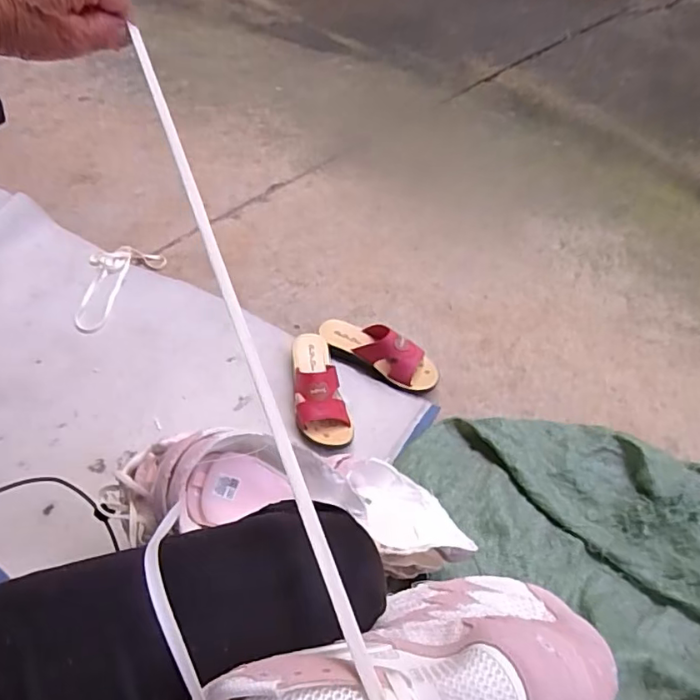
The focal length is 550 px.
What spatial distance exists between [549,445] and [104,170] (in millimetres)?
1186

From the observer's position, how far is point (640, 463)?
88.0cm

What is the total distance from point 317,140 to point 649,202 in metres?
0.83

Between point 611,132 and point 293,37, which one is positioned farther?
point 293,37

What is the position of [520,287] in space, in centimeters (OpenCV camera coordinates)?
(34.3, -11.8, 118.6)

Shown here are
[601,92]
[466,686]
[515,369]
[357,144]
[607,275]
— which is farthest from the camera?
[601,92]

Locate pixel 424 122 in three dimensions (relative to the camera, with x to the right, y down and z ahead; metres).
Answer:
(0.201, -0.629, 1.679)

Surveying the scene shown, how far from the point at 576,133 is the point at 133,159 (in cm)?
117.6

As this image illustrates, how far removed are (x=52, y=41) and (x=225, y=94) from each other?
4.469 ft

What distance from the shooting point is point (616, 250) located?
1304 millimetres

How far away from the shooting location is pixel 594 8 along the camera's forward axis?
224.4cm

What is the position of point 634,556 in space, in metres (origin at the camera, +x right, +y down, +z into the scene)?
(0.409, 0.303, 0.799)

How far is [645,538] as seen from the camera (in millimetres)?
810

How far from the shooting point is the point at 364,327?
1.04 meters

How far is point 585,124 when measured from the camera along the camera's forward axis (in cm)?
167.7

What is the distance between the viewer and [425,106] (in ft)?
5.72

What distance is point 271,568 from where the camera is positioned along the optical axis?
1.005 feet

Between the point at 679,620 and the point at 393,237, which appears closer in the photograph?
the point at 679,620

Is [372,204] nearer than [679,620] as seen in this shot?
No

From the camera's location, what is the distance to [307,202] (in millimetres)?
1335

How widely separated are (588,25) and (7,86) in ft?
6.28

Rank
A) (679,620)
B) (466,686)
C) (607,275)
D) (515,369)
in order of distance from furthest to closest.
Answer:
(607,275)
(515,369)
(679,620)
(466,686)

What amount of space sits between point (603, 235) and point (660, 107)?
0.75 m
